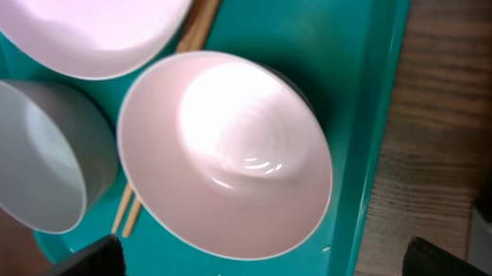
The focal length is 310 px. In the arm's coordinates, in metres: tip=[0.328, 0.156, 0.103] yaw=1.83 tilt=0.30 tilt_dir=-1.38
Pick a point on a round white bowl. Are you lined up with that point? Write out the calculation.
Round white bowl: pixel (41, 160)
Going straight down, the gripper lands at: (306, 148)
Error right in the picture ≈ -0.227 m
Error up in the picture ≈ -0.048 m
Picture right, in the arm's axes = (cos(yaw), sin(yaw)) = (cos(1.83), sin(1.83)) = (-0.256, 0.967)
Picture up, in the arm's axes = (-sin(yaw), cos(yaw)) = (-0.967, -0.256)
Move = error right × picture right + error up × picture up = -0.227 × (-0.256, 0.967) + (-0.048) × (-0.967, -0.256) = (0.105, -0.207) m
Goal = tip + move = (0.328, 0.156) + (0.105, -0.207) = (0.433, -0.051) m
Distance to move = √(0.105² + (-0.207)²) = 0.232 m
Lined up (within 0.02 m)? 0.232 ≥ 0.02, so no
